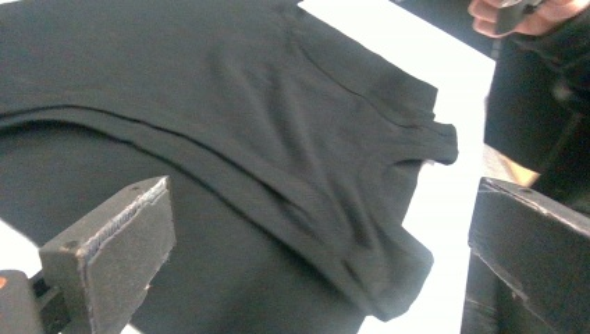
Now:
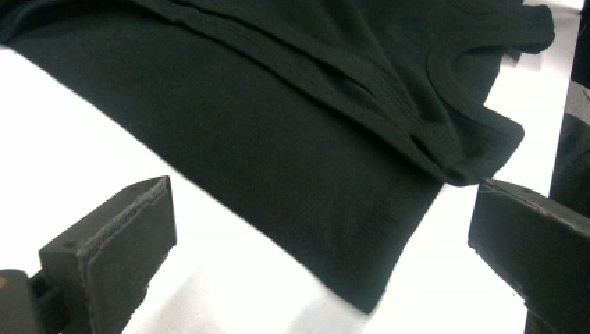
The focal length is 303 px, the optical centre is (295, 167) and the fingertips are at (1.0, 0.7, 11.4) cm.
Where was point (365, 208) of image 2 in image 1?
out of view
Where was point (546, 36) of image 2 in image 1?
[453, 154]
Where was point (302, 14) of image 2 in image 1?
[251, 131]
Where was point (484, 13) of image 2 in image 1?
[409, 126]
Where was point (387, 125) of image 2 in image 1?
[322, 252]
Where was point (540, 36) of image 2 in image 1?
[449, 153]
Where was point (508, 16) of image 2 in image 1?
[427, 131]
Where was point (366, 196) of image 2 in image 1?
[297, 324]
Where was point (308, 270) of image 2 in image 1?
out of view
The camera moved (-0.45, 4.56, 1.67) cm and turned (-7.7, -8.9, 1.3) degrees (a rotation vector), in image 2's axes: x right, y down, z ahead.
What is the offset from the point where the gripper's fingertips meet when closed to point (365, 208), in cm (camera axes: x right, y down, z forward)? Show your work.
Match in image 1: out of view, so can't triangulate
Depth by eye ≈ 13.7 cm
Right of the camera = (x - centre x) · depth / focal length = (365 - 295) · 13.7 / 303 = 3.2 cm
Down from the camera = (y - centre y) · depth / focal length = (208 - 167) · 13.7 / 303 = 1.9 cm
Offset = (right, down, depth) - fingertips = (3.2, 1.9, 13.7) - (1.0, 0.7, 11.4) = (2.2, 1.2, 2.3) cm
If I closed now, would that point be between the fingertips? no
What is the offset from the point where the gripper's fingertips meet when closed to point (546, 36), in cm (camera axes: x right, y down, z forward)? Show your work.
Match in image 1: (453, 154)
Lens distortion: small
With the camera's turn undone = (453, 154) rotated by (7.7, 8.9, -1.3) degrees = (521, 104)
Parallax in y = 104 - 36 = 68 px
Pixels from centre = 104 - 167 = -63 px
Depth = (focal length · move down - pixels from centre · move ahead) / parallax = (303 · 4.56 - (-63) · 1.67) / 68 = (1381.68 - (-105.21)) / 68 = 1486.89 / 68 = 21.9 cm
Right of the camera ≈ 18.3 cm
Down from the camera ≈ -9.5 cm
Offset = (right, down, depth) - fingertips = (18.3, -9.5, 21.9) - (1.0, 0.7, 11.4) = (17.3, -10.2, 10.5) cm
If I closed now, would that point be between the fingertips? no
